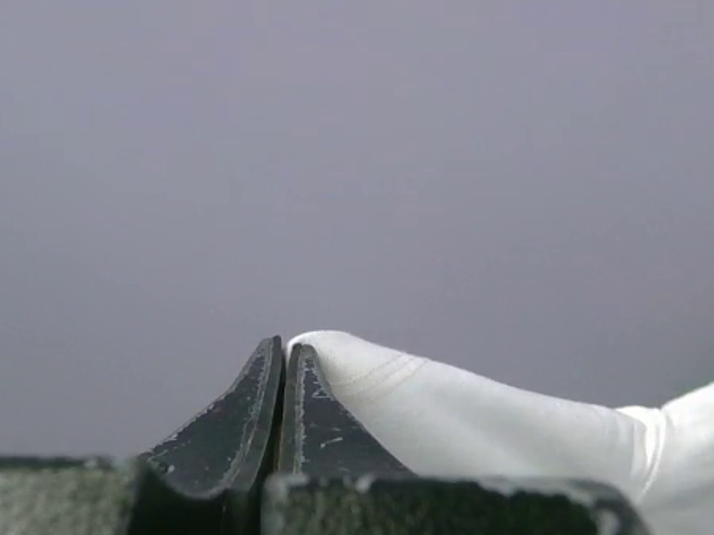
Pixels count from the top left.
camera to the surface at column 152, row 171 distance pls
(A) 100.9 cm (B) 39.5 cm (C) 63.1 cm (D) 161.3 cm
(B) 39.5 cm
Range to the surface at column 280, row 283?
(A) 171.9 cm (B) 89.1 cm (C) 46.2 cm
(C) 46.2 cm
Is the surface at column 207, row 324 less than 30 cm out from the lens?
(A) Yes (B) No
(B) No
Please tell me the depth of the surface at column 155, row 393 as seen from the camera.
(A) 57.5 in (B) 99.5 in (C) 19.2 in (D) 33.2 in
(C) 19.2 in
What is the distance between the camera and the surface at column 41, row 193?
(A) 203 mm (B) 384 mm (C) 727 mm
(B) 384 mm
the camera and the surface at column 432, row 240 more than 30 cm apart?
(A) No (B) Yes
(B) Yes
